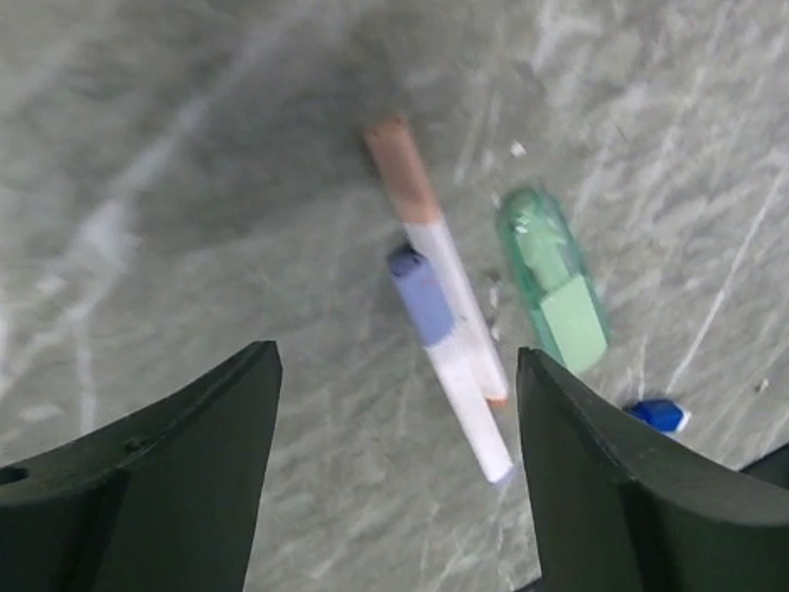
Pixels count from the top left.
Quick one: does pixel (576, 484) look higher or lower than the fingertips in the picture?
Lower.
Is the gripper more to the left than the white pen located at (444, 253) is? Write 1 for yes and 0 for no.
1
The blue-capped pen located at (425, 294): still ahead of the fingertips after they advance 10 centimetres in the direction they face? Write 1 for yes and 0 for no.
0
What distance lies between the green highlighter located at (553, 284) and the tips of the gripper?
9.5 centimetres.
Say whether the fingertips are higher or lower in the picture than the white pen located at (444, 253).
Lower.
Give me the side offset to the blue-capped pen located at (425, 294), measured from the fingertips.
Right: 0.6 centimetres.
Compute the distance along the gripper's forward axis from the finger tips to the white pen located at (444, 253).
5.5 centimetres.
